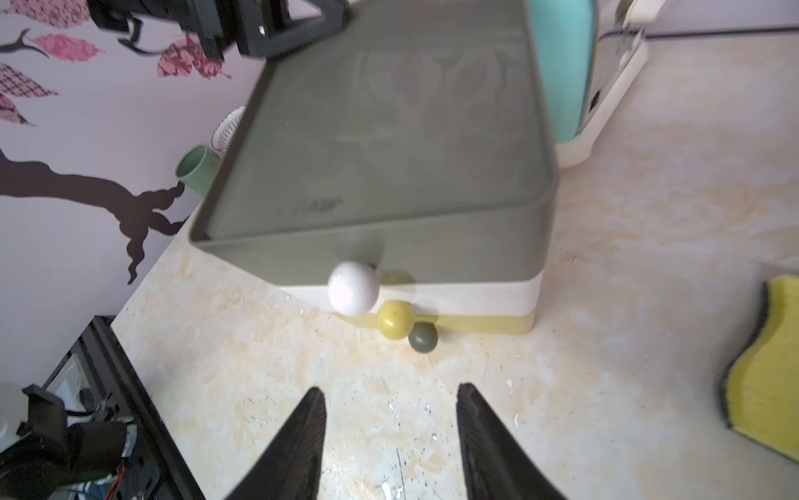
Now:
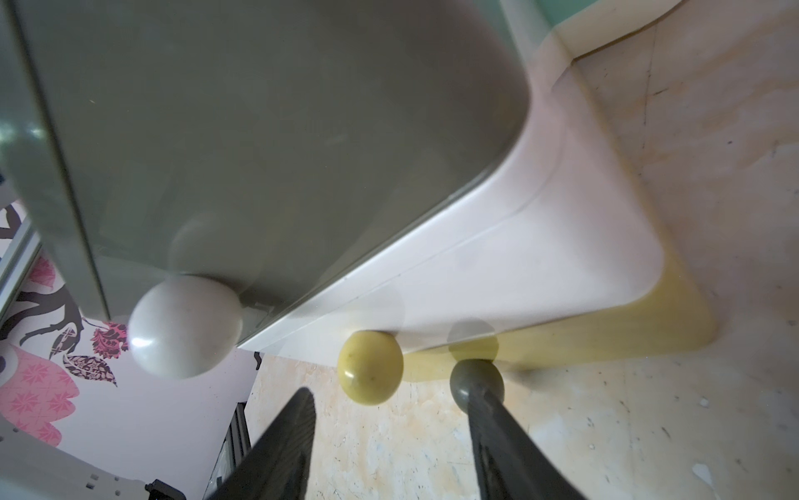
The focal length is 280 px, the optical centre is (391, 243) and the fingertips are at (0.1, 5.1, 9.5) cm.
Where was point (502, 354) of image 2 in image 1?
[439, 321]
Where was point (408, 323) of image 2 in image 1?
[415, 300]
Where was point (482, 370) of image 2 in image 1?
[430, 330]
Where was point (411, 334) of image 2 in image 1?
[413, 306]
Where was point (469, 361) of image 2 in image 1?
[423, 322]
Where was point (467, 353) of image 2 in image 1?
[422, 318]
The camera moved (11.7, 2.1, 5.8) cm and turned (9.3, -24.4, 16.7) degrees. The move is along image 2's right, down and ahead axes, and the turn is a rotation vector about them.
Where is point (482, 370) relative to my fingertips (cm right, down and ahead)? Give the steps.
Match in image 1: (430, 330)
Lens distortion: small
Without the rotation = (430, 330) rotated by (-9.3, 24.4, -16.7) degrees = (616, 367)
Shift in x = 616 - 482 = 134 px
Pixels from centre = 616 - 391 = 225 px
Depth = (focal length * move right - pixels from centre * move ahead) / shift = (280 * 11.7 - 225 * 5.8) / 134 = (3276 - 1305) / 134 = 1971 / 134 = 14.7 cm
Right of the camera: about 4.8 cm
Down from the camera: about 6.2 cm
Offset = (right, down, depth) - fingertips = (4.8, 6.2, 14.7) - (0.1, 5.1, 9.5) = (4.7, 1.1, 5.2) cm
Would closing now pinch that exact spot? no
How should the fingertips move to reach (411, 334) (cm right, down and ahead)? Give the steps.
Match in image 1: (413, 306)
Lens distortion: small
Without the rotation = (413, 306) rotated by (-9.3, 24.4, -16.7) degrees = (579, 339)
Shift in x = 579 - 411 = 168 px
Pixels from centre = 579 - 391 = 188 px
Depth = (focal length * move right - pixels from centre * move ahead) / shift = (280 * 11.7 - 188 * 5.8) / 168 = (3276 - 1090.4) / 168 = 2185.6 / 168 = 13.0 cm
Right of the camera: about 0.9 cm
Down from the camera: about 3.9 cm
Offset = (right, down, depth) - fingertips = (0.9, 3.9, 13.0) - (0.1, 5.1, 9.5) = (0.8, -1.2, 3.5) cm
Would closing now pinch that exact spot? no
